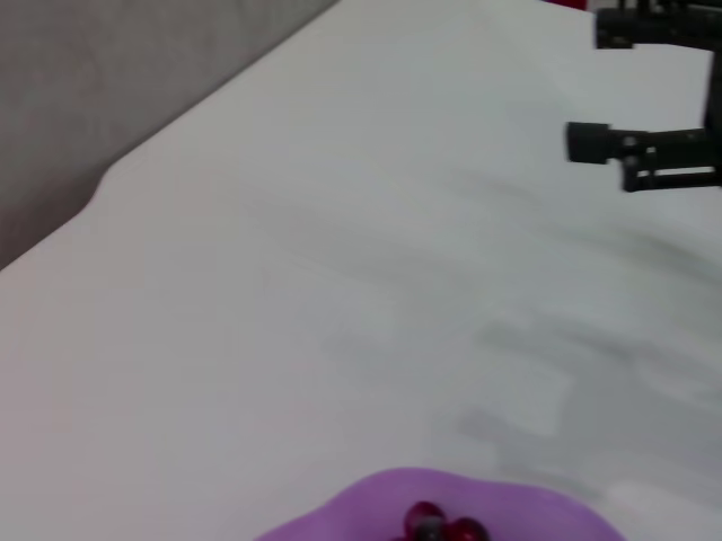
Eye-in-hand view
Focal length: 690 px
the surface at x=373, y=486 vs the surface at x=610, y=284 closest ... The surface at x=373, y=486
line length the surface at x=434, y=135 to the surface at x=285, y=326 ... 19.7 cm
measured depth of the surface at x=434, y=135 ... 51.3 cm
